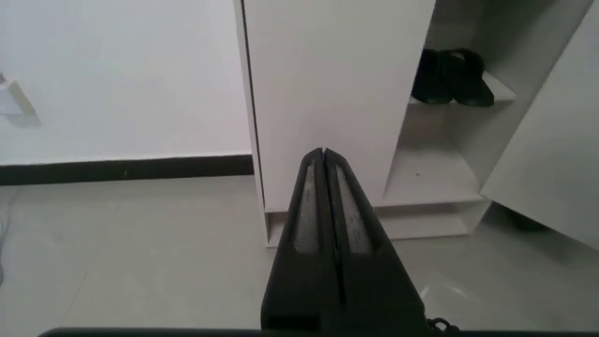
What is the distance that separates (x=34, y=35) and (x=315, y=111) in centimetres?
67.5

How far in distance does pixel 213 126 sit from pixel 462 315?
2.584 ft

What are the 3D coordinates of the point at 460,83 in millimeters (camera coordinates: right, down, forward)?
(334, -185, 634)

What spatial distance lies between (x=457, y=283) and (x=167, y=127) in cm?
86.7

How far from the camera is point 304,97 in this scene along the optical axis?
1.620ft

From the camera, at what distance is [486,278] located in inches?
30.04

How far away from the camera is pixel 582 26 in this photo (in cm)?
48.0

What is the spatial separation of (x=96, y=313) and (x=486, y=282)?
3.031 feet

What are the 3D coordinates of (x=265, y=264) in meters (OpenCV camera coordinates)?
(-0.086, 0.229, 0.772)

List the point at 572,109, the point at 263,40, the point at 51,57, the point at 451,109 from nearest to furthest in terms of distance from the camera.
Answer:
the point at 263,40
the point at 572,109
the point at 51,57
the point at 451,109

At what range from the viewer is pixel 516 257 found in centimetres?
80.5

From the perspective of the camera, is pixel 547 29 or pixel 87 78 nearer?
pixel 547 29

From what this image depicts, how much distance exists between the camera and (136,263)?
778 millimetres

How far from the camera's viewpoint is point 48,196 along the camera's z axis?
92.9 centimetres

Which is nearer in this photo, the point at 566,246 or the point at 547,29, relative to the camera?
the point at 547,29

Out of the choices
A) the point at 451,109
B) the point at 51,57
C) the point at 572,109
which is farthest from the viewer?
the point at 451,109

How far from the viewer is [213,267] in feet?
2.53

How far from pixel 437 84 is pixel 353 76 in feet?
0.83

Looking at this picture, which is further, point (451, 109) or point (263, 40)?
point (451, 109)

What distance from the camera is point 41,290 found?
0.73 meters

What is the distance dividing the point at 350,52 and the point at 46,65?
2.415ft

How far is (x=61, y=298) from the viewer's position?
0.71 m

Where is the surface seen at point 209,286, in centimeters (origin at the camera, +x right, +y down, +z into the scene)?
(-21.7, 27.2, 73.4)
